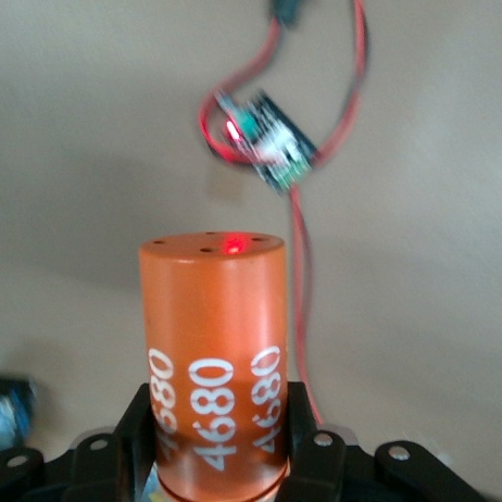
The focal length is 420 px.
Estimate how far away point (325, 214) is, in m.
0.265
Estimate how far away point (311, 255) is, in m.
0.273
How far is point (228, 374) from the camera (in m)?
0.117
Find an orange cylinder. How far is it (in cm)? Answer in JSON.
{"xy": [214, 285], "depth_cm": 11.3}
